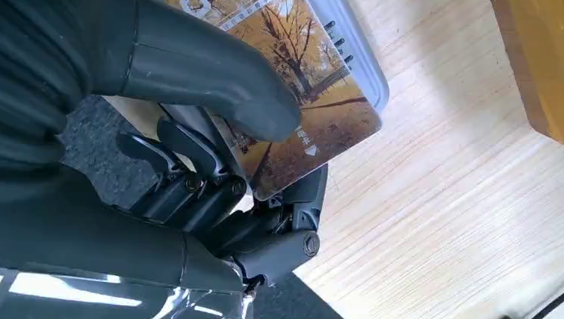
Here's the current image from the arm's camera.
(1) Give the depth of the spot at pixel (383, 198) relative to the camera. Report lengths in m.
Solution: 0.217
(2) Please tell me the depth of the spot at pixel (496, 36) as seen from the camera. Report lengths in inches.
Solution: 7.2
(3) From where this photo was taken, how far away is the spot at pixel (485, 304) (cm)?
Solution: 29.7
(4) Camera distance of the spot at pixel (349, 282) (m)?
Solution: 0.249
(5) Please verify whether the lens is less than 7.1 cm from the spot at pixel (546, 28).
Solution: no
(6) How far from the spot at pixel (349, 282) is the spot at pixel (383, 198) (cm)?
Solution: 7.7
